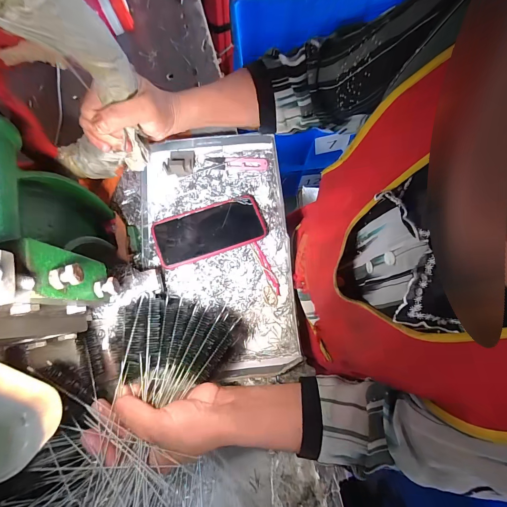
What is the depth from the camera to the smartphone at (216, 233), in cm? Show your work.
Edges: (156, 247), (262, 214)
Actual size across the view ≈ 16.7 cm
Apparent size = √((262 − 156)² + (247 − 214)²) = 111 px
Focal length ≈ 290 px
Depth = focal length × actual size / apparent size = 290 × 16.7 / 111 = 43.6 cm
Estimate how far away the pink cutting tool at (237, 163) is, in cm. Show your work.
Edges: (206, 161), (268, 163)
Actual size across the view ≈ 10.2 cm
Apparent size = √((268 − 206)² + (163 − 161)²) = 62 px
Depth = focal length × actual size / apparent size = 290 × 10.2 / 62 = 47.7 cm
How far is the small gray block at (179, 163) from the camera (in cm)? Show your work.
Edges: (163, 163), (194, 163)
Actual size across the view ≈ 5.1 cm
Apparent size = 194 − 163 = 31 px
Depth = focal length × actual size / apparent size = 290 × 5.1 / 31 = 47.7 cm
